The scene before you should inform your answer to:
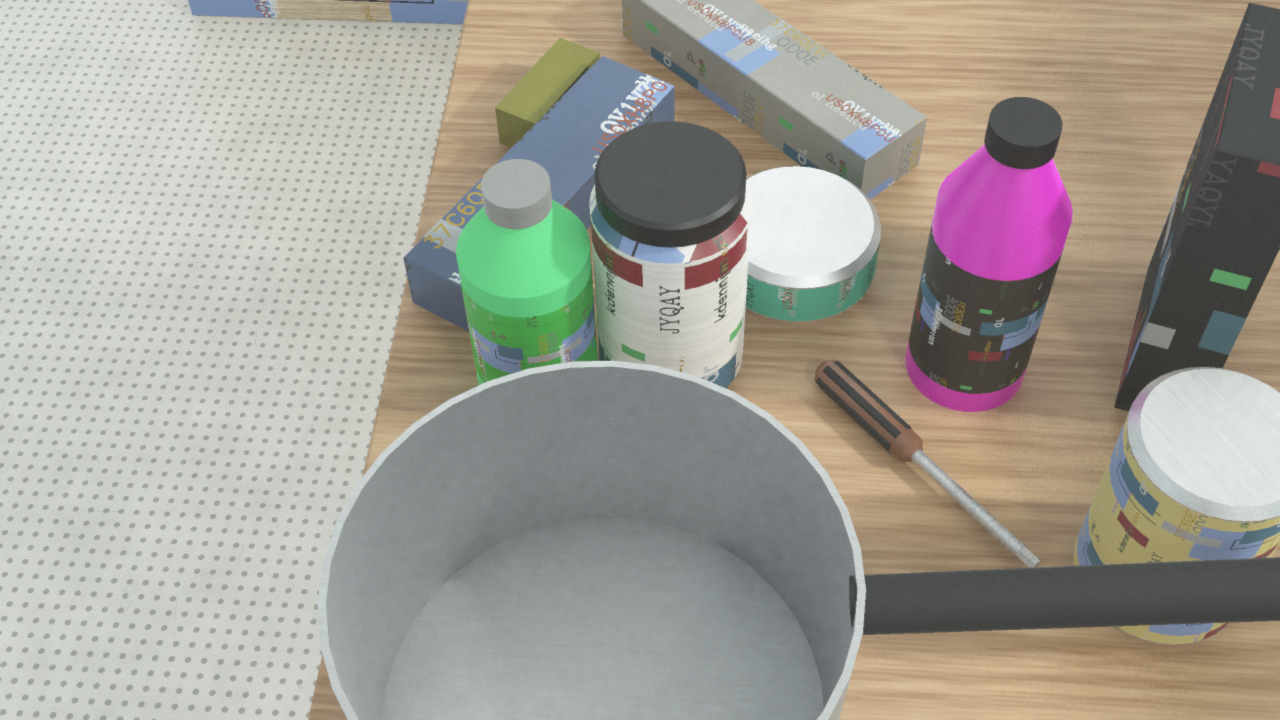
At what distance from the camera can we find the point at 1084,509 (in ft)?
2.27

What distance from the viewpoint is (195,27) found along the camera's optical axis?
79.47 inches

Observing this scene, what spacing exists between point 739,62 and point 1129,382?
0.916 ft

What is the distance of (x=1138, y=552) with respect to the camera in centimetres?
60.7

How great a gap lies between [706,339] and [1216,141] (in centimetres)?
23.4

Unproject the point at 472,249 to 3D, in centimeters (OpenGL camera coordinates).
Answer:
(-7.4, 4.9, -66.1)

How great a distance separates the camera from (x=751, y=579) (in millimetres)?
669

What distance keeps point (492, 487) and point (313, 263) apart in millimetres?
1161

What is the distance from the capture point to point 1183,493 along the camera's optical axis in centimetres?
57.0

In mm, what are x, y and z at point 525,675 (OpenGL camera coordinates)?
(-49, -136, -642)

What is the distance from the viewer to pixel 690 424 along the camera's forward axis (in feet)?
2.04

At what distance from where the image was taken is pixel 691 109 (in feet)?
2.84

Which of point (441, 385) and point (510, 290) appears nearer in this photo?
point (510, 290)

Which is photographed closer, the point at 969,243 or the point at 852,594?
the point at 852,594

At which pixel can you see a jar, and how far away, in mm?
(671, 250), 641 mm

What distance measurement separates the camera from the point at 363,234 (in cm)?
177.8

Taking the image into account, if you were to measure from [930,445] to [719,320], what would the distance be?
12.4 centimetres

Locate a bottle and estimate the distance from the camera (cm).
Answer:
(990, 262), 64.3 cm
